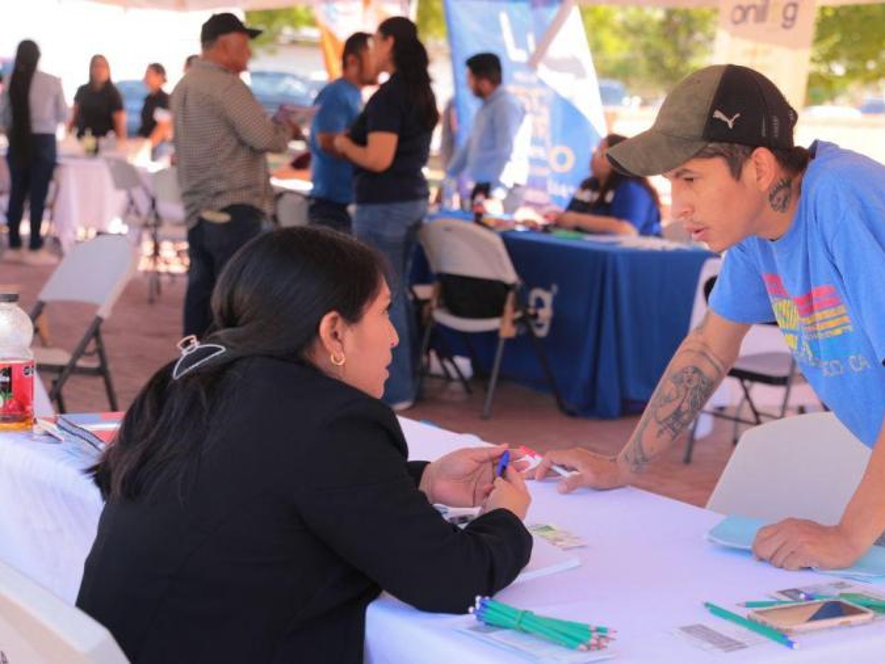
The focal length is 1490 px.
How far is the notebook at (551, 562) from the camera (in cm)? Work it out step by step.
Edge pixels: (532, 543), (579, 564)
Real span across the view: about 6.5 cm
Apparent span = sqrt((579 - 532)^2 + (564 - 543)^2) = 51 px
Distance from the camera = focal length * real span / apparent span = 1490 * 6.5 / 51 = 189.9 cm
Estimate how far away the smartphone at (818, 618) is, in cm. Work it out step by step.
Edge pixels: (758, 622), (870, 610)
Real span across the view: about 12.7 cm
Apparent span = sqrt((870 - 758)^2 + (622 - 610)^2) = 113 px
Distance from the camera = focal length * real span / apparent span = 1490 * 12.7 / 113 = 167.5 cm
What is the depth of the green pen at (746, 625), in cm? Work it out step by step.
Edge pixels: (704, 604), (796, 645)
Real span across the view: about 11.2 cm
Apparent span = sqrt((796 - 704)^2 + (645 - 604)^2) = 101 px
Distance from the camera = focal length * real span / apparent span = 1490 * 11.2 / 101 = 165.2 cm
